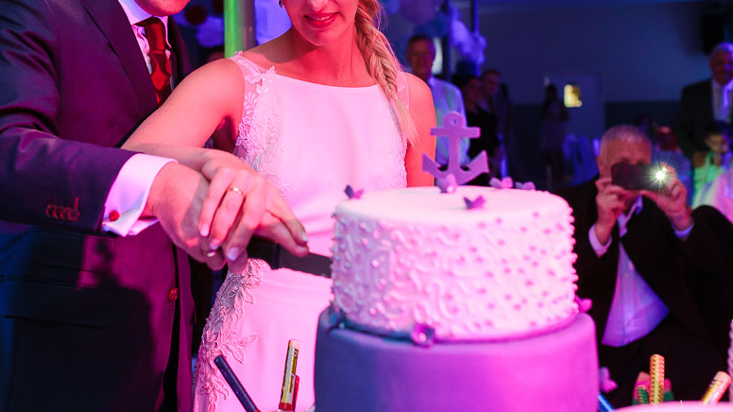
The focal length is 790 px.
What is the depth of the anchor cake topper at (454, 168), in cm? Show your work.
Edge pixels: (454, 111), (454, 187)
True size ~ 9.5 cm
Size in the image = 187 - 111 = 76 px
Distance = focal length * true size / size in the image = 790 * 9.5 / 76 = 98.8 cm
